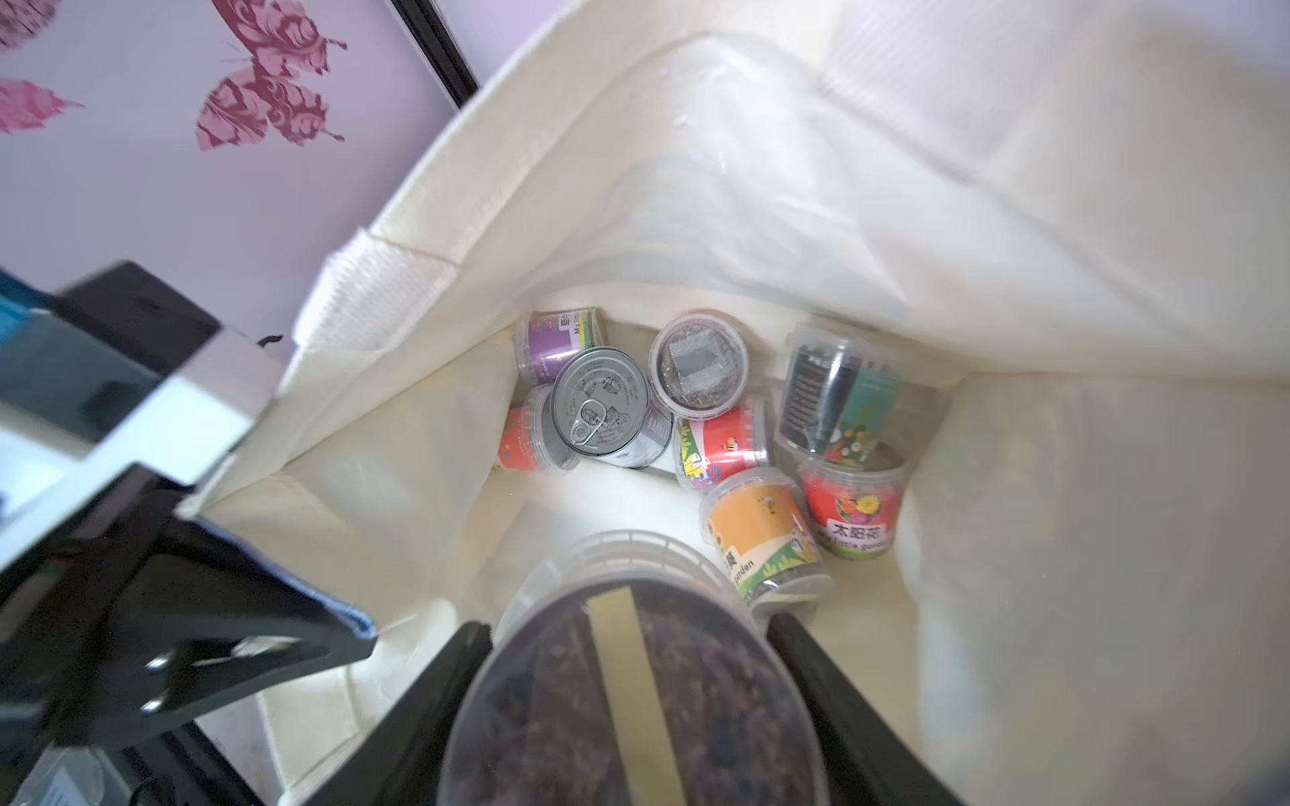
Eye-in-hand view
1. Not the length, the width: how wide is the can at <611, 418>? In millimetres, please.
Probably around 71 millimetres.
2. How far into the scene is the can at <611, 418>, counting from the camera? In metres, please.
Maybe 0.318 metres.
